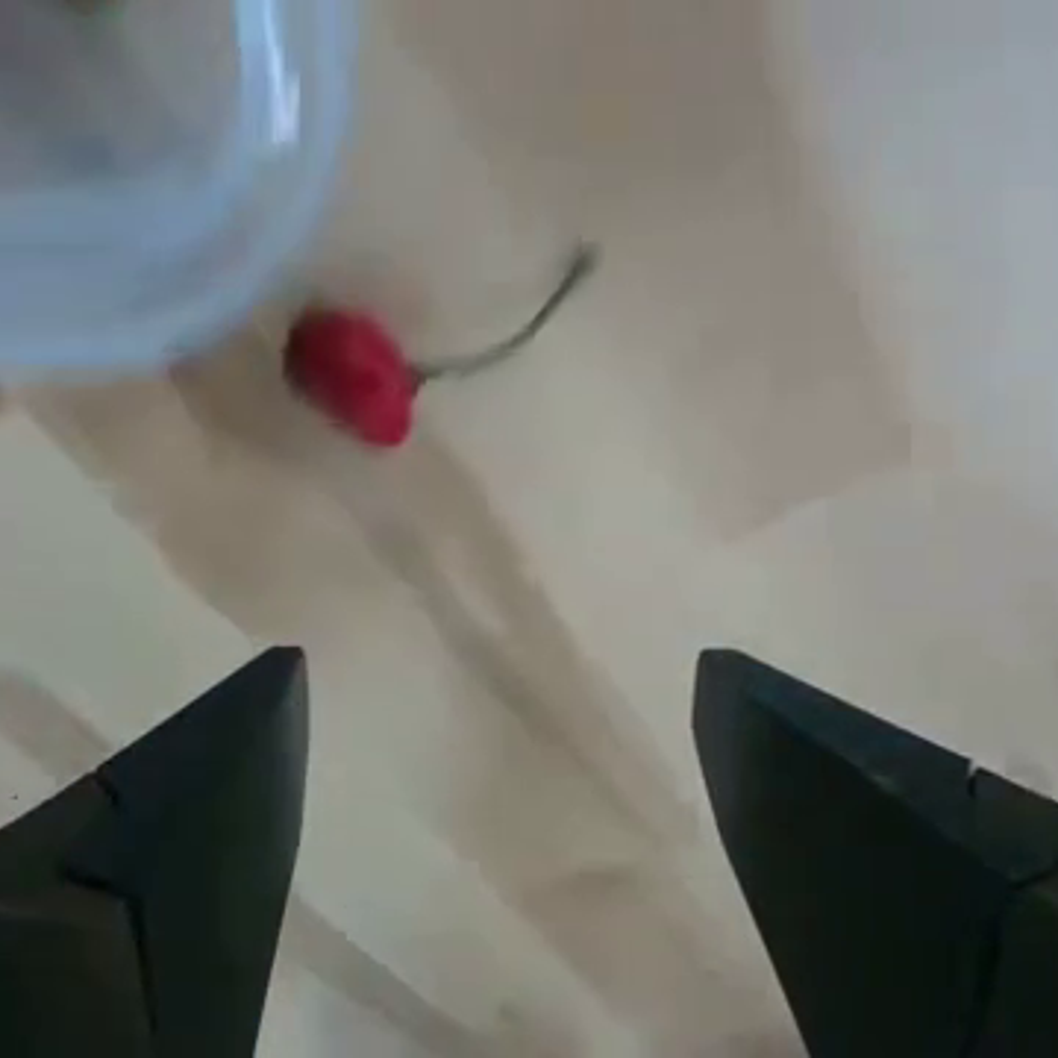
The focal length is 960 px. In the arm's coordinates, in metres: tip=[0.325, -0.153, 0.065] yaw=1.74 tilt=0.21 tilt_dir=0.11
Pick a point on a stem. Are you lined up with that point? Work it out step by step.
Stem: pixel (506, 345)
Where the gripper would land: (503, 420)
Gap right in the picture ~ -0.001 m
Gap up in the picture ~ 0.014 m
Picture right, in the arm's axes = (cos(yaw), sin(yaw)) = (cos(1.74), sin(1.74)) = (-0.168, 0.986)
Picture up, in the arm's axes = (-sin(yaw), cos(yaw)) = (-0.986, -0.168)
Move = gap right * picture right + gap up * picture up = -0.001 * (-0.168, 0.986) + 0.014 * (-0.986, -0.168) = (-0.014, -0.003) m
Goal = tip + move = (0.325, -0.153) + (-0.014, -0.003) = (0.311, -0.156) m
Length of the move = sqrt((-0.014)**2 + (-0.003)**2) = 0.014 m
Lined up (within 0.02 m)? 0.014 < 0.02, so yes
